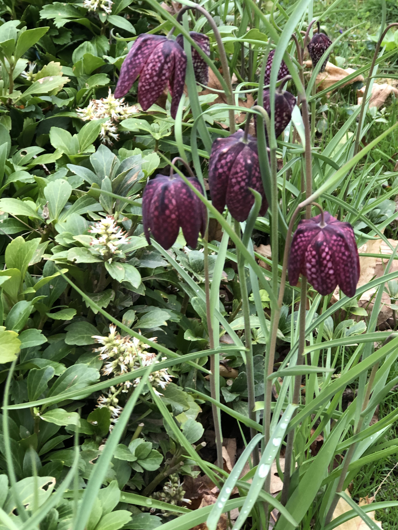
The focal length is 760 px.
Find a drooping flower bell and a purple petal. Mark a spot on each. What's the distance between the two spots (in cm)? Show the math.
Drooping flower bell: pixel (235, 175), depth ≈ 33.9 cm
Purple petal: pixel (222, 166), depth ≈ 34.1 cm
Difference across the image ≈ 0.7 cm
Depth difference = 34.1 - 33.9 = 0.2 cm
Distance = sqrt(difference across the image^2 + depth difference^2) = sqrt(0.7^2 + 0.2^2) = 0.7 cm
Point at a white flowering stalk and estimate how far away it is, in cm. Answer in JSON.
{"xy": [126, 363], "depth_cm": 45.2}
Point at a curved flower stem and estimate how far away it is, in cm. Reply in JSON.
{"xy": [247, 341], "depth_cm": 39.9}
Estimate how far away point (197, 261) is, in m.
0.521
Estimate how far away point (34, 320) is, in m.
0.500
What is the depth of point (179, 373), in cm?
52.6
